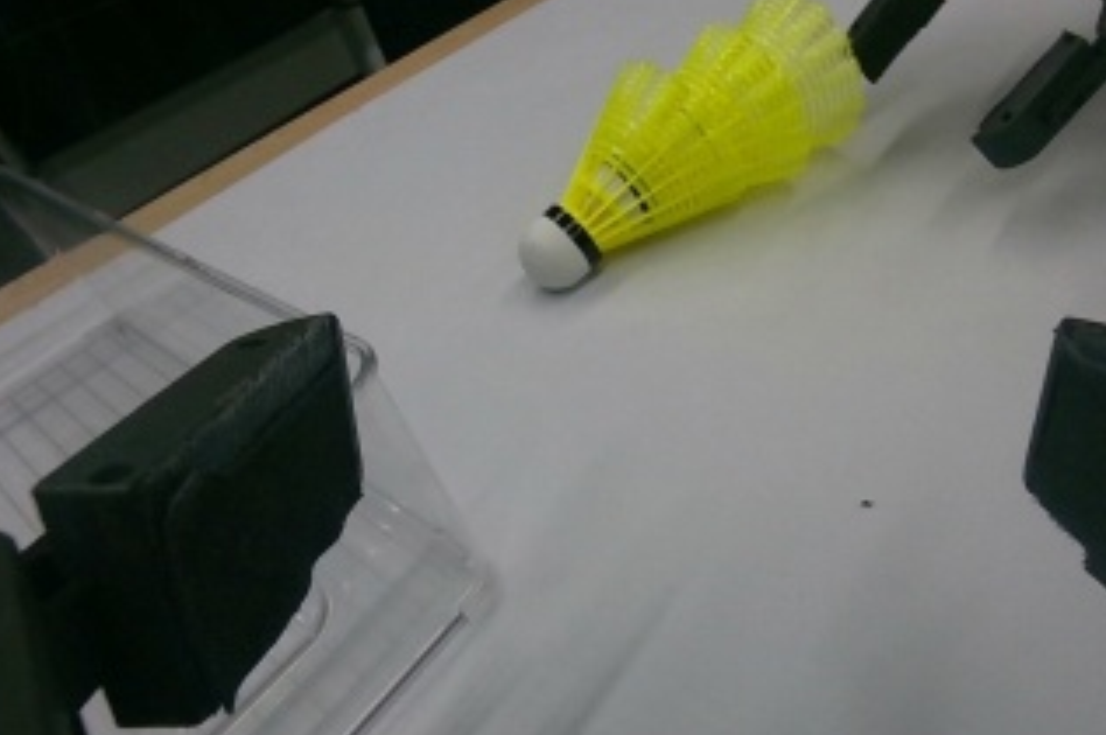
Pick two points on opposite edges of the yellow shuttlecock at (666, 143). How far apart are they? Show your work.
Actual span: about 12.0 cm
Edges: (560, 199), (848, 48)
Span in the image = sqrt((848 - 560)^2 + (199 - 48)^2) = 325 px
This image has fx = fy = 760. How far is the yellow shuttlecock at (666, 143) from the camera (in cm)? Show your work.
Distance from the camera = focal length * actual span / span in the image = 760 * 12.0 / 325 = 28.1 cm
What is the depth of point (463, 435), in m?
0.24
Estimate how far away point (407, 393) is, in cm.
25.6
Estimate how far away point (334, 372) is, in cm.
8.8
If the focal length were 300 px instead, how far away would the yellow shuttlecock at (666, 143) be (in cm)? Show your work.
Distance from the camera = focal length * actual span / span in the image = 300 * 12.0 / 325 = 11.1 cm
